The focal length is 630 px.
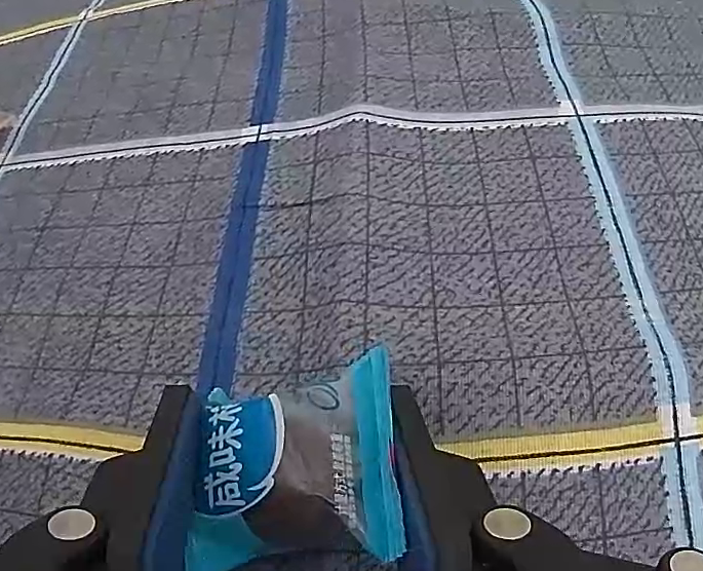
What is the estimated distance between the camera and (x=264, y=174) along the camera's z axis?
0.616 feet

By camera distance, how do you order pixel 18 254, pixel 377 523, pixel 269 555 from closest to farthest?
pixel 377 523, pixel 269 555, pixel 18 254

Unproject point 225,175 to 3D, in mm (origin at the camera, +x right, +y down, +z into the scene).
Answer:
(-39, -34, 190)

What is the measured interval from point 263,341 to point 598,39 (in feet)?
0.555

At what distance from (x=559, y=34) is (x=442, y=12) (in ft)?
0.159

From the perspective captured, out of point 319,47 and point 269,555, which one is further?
point 319,47

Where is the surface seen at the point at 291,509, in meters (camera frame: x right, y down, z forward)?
(-0.009, 0.037, 0.099)

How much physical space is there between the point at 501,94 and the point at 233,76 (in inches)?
3.90

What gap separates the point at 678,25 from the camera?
216mm

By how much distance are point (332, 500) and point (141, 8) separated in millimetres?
265

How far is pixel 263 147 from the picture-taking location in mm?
195

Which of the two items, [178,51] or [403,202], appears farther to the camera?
[178,51]

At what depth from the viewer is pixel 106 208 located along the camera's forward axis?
0.188m

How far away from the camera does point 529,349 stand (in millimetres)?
141

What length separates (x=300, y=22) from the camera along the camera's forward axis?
9.61 inches

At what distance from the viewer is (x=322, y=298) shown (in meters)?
0.157

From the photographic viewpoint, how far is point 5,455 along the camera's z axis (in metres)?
0.137

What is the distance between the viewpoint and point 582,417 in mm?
129

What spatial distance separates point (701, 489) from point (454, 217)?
9.4 cm

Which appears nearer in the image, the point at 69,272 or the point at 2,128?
the point at 69,272

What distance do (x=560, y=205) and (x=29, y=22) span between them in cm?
29.4

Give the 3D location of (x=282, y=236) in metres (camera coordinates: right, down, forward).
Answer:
(-0.019, -0.013, 0.171)

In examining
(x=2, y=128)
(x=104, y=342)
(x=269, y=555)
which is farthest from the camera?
(x=2, y=128)
